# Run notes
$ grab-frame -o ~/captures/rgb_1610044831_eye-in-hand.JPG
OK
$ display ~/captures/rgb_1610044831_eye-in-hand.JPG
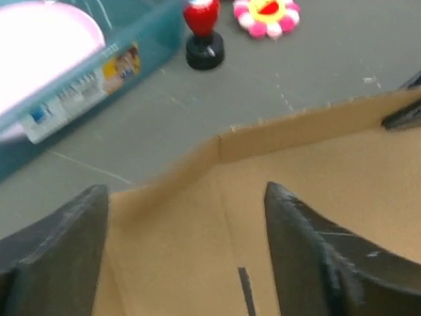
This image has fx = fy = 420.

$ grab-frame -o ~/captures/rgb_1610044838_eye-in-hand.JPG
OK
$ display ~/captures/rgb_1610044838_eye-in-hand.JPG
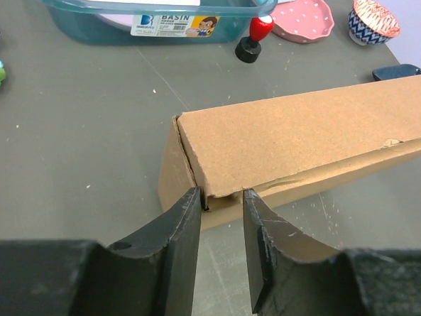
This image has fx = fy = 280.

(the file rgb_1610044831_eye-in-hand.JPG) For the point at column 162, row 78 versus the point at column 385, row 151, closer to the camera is the point at column 385, row 151.
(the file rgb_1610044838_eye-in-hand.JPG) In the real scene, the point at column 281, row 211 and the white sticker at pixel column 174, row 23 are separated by 30 cm, point to point.
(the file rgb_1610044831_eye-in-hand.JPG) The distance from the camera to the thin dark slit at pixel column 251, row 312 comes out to 23 cm.
